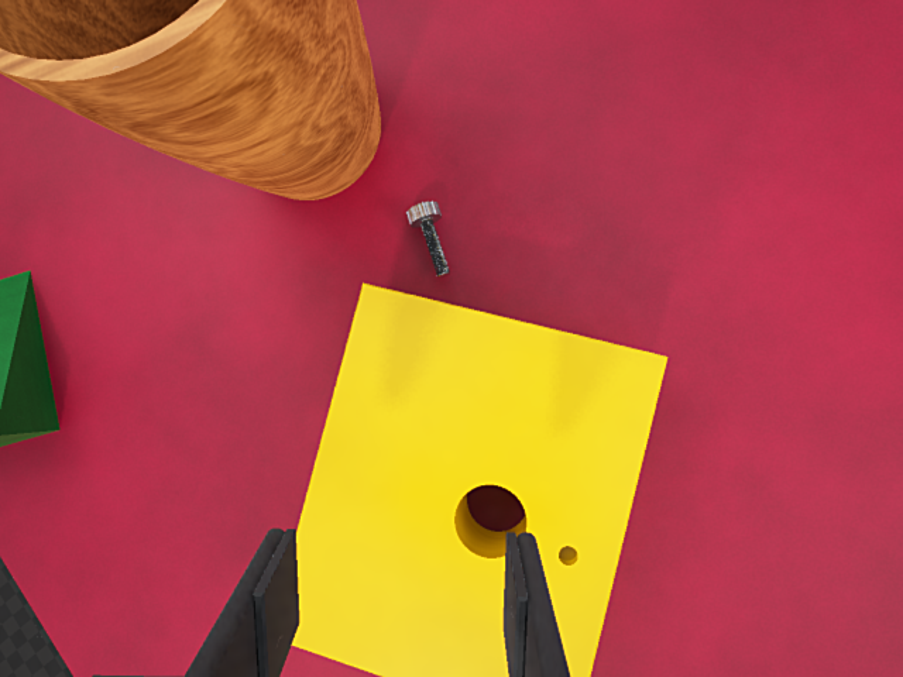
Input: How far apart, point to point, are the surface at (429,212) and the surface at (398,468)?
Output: 8.8 centimeters
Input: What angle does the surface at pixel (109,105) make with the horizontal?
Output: 88 deg
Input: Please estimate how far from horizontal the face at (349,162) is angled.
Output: 80 deg
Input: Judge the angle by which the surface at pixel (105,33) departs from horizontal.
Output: 83 deg
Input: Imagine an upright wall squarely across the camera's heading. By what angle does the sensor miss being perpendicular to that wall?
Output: 9 deg
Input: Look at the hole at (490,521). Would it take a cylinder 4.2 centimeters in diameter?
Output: no
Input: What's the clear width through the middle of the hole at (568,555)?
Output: 0.6 centimeters
